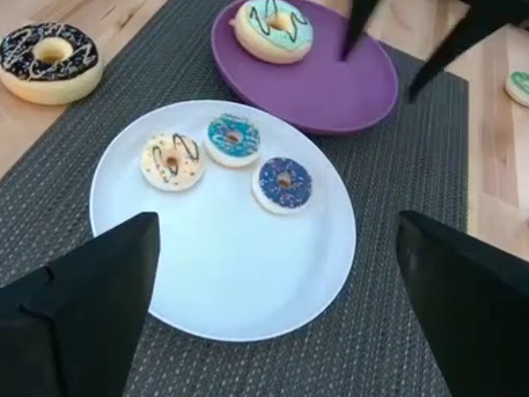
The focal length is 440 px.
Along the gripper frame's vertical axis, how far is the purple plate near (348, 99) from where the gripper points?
4.2 cm down
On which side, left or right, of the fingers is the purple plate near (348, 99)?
right
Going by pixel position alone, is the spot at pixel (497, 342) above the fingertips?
no
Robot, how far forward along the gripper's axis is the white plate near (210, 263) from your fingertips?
approximately 16.8 cm
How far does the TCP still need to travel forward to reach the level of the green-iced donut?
approximately 36.7 cm
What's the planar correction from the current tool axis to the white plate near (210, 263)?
3.3 cm left / 12.0 cm down
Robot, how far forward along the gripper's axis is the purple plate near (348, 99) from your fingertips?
approximately 34.6 cm
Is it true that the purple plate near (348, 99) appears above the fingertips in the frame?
yes
